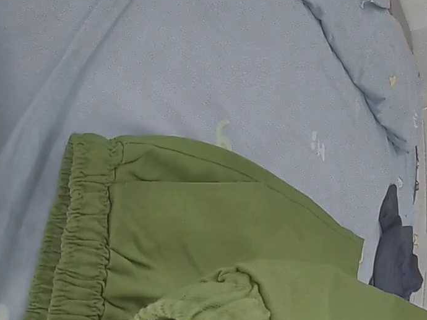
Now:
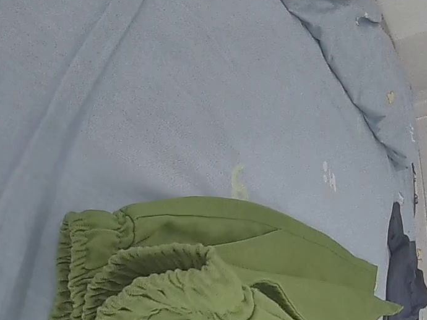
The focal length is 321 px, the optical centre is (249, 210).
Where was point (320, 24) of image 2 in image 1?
[322, 5]
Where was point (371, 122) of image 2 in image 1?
[372, 103]
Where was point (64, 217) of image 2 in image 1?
[69, 138]
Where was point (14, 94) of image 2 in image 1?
[39, 43]
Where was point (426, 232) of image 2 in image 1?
[425, 219]
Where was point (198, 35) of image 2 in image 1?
[196, 7]
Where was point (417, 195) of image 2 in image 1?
[418, 182]
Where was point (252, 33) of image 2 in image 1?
[250, 8]
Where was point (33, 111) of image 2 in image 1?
[53, 56]
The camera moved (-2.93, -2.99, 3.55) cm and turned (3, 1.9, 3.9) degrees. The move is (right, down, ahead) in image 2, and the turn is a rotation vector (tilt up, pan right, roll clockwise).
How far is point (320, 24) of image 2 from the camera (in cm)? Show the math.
Match in image 1: (322, 5)
Lens distortion: too large to triangulate
Depth by eye: about 44.4 cm
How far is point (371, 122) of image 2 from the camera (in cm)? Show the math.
Match in image 1: (372, 103)
Lens distortion: too large to triangulate
Depth by eye: about 66.2 cm
